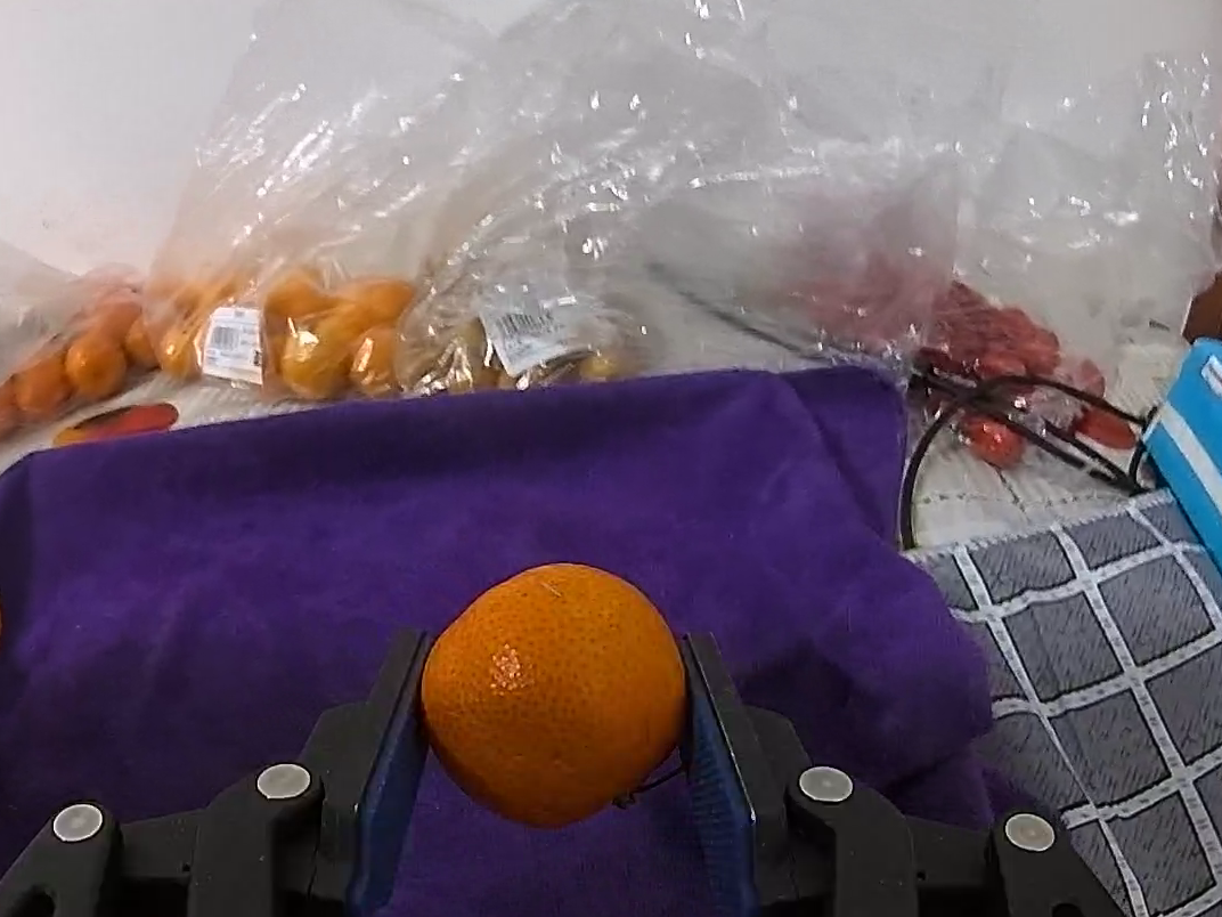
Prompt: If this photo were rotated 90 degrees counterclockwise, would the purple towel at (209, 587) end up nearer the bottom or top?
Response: bottom

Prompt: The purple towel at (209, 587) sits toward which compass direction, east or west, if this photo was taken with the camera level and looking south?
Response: east

